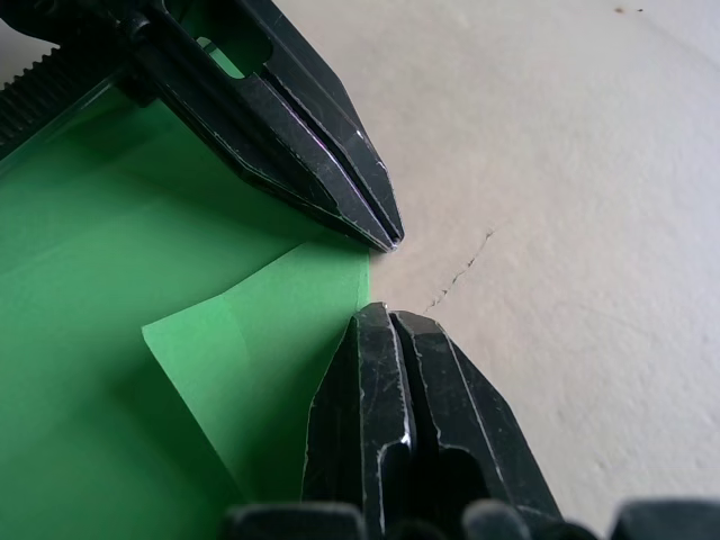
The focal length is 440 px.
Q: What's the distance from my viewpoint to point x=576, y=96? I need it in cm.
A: 15.1 centimetres
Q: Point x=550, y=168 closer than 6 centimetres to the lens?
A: No
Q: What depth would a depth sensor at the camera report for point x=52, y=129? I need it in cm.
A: 10.4 centimetres
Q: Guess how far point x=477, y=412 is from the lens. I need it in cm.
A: 6.5 centimetres
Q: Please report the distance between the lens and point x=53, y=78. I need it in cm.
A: 10.1 centimetres
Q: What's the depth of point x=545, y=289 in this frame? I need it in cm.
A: 11.4 centimetres
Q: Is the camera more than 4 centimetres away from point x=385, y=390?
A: Yes
